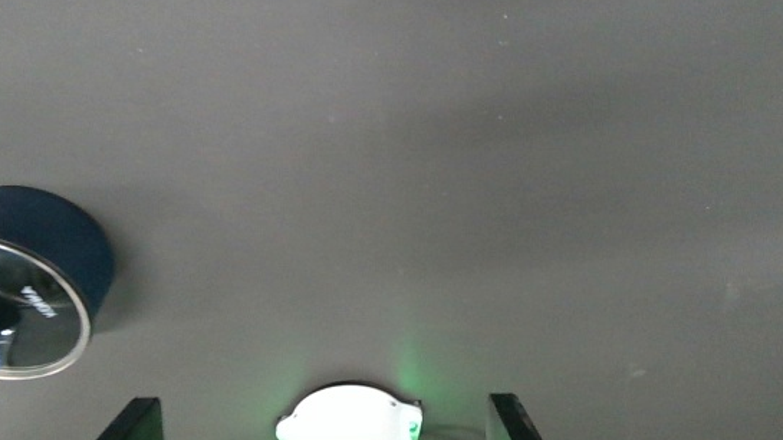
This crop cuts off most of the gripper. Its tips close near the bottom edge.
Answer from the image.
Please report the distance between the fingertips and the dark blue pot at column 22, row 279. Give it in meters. 0.417 meters
